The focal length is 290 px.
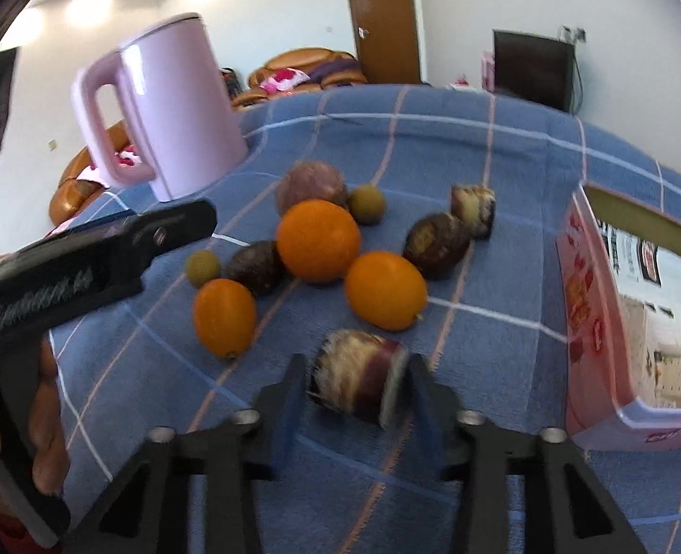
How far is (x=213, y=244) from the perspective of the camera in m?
0.211

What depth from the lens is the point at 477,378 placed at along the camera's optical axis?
0.372 ft

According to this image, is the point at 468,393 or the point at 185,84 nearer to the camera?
the point at 468,393

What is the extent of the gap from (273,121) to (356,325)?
30.6 centimetres

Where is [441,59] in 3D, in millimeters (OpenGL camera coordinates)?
(1139, 2567, -2529)

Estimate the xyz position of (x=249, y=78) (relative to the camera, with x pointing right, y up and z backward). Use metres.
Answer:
(-1.248, 2.645, -3.066)

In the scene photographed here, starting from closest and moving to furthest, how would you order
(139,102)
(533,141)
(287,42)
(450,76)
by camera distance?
(533,141)
(139,102)
(450,76)
(287,42)

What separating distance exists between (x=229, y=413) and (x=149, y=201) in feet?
1.068

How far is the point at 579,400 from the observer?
0.084 m

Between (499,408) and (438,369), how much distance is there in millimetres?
34

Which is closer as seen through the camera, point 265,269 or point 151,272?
point 265,269

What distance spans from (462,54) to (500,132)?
9.519 feet

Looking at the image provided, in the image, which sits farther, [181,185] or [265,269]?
[181,185]

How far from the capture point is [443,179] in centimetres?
21.7

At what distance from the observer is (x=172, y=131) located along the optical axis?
0.247 m

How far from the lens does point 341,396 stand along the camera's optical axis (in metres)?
0.096

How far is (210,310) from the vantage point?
0.429 ft

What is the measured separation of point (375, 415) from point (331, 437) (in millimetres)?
27

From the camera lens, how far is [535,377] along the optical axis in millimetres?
106

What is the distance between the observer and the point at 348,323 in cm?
14.6

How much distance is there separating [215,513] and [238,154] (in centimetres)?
36.3

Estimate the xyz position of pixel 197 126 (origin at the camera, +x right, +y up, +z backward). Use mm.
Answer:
(-160, 167, -261)

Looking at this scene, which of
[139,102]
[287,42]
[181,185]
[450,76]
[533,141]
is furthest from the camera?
[287,42]
